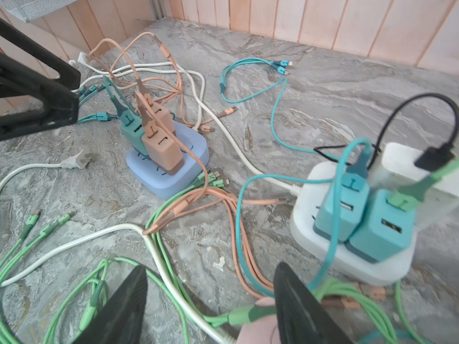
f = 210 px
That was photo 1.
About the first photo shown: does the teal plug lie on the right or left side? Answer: Right
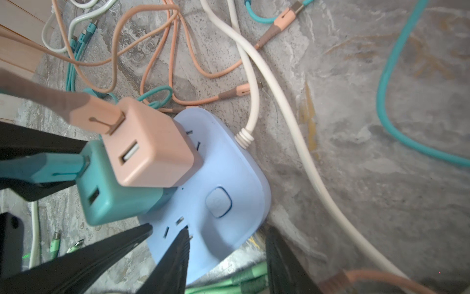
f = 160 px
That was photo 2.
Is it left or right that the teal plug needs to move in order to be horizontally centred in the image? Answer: Right
